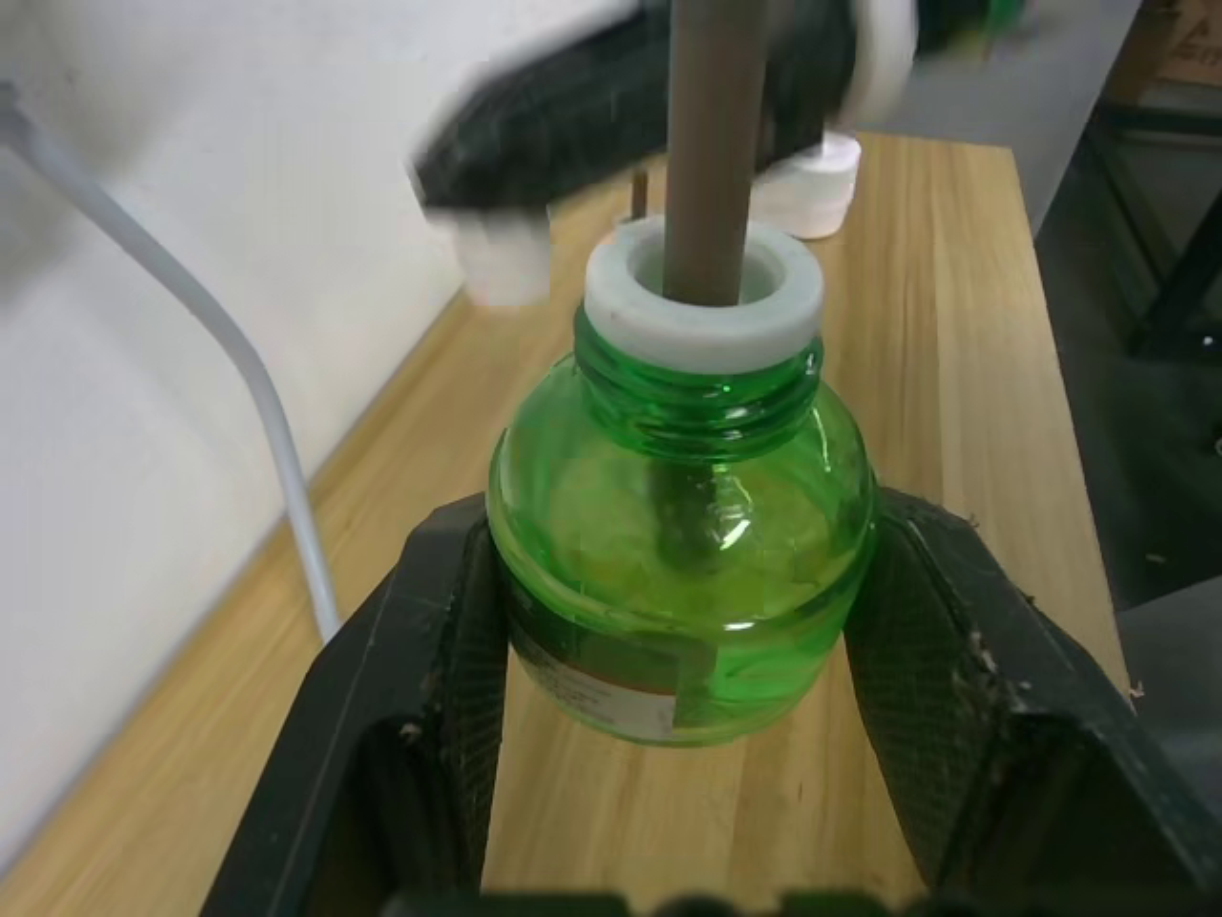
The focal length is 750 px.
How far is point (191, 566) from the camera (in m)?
0.245
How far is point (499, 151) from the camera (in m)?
0.139
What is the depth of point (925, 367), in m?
0.344
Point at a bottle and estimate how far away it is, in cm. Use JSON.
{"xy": [684, 495], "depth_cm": 7.0}
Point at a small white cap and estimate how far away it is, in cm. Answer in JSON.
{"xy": [753, 335], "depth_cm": 6.2}
